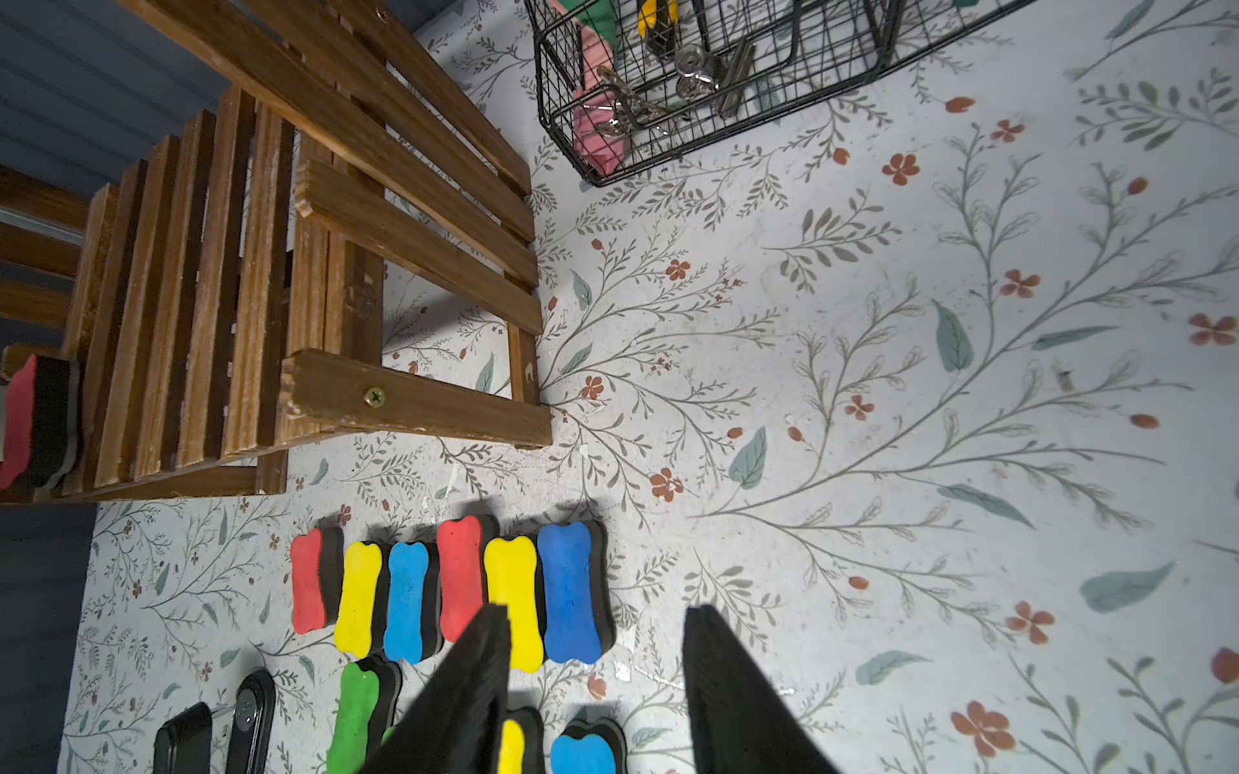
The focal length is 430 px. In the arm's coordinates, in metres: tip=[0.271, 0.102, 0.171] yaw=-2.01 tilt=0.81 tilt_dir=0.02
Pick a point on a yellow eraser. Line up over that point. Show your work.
Yellow eraser: pixel (510, 555)
Where the gripper would land: (727, 549)
Error right in the image ≈ -0.129 m
Error up in the image ≈ -0.008 m
Image right, in the arm's axes = (cos(yaw), sin(yaw)) = (cos(-2.01), sin(-2.01)) = (-0.425, -0.905)
Image up, in the arm's axes = (-sin(yaw), cos(yaw)) = (0.905, -0.425)
Move = error right × image right + error up × image up = -0.129 × (-0.425, -0.905) + (-0.008) × (0.905, -0.425) = (0.048, 0.120) m
New position = tip + move = (0.271, 0.102) + (0.048, 0.120) = (0.319, 0.222) m
Length of the move = √(0.048² + 0.120²) = 0.129 m
Already lined up (within 0.02 m)? 0.129 ≥ 0.02, so no
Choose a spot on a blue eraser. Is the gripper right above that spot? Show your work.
Blue eraser: pixel (415, 638)
Where the gripper would land: (727, 549)
Error right in the image ≈ -0.204 m
Error up in the image ≈ -0.062 m
Image right, in the arm's axes = (cos(yaw), sin(yaw)) = (cos(-2.01), sin(-2.01)) = (-0.425, -0.905)
Image up, in the arm's axes = (-sin(yaw), cos(yaw)) = (0.905, -0.425)
Move = error right × image right + error up × image up = -0.204 × (-0.425, -0.905) + (-0.062) × (0.905, -0.425) = (0.031, 0.211) m
New position = tip + move = (0.271, 0.102) + (0.031, 0.211) = (0.302, 0.313) m
Length of the move = √(0.031² + 0.211²) = 0.213 m
Lined up (within 0.02 m)? 0.213 ≥ 0.02, so no
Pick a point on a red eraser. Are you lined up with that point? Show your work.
Red eraser: pixel (466, 533)
Where the gripper would land: (727, 549)
Error right in the image ≈ -0.165 m
Error up in the image ≈ 0.002 m
Image right, in the arm's axes = (cos(yaw), sin(yaw)) = (cos(-2.01), sin(-2.01)) = (-0.425, -0.905)
Image up, in the arm's axes = (-sin(yaw), cos(yaw)) = (0.905, -0.425)
Move = error right × image right + error up × image up = -0.165 × (-0.425, -0.905) + 0.002 × (0.905, -0.425) = (0.072, 0.148) m
New position = tip + move = (0.271, 0.102) + (0.072, 0.148) = (0.343, 0.250) m
Length of the move = √(0.072² + 0.148²) = 0.165 m
Lined up (within 0.02 m)? 0.165 ≥ 0.02, so no
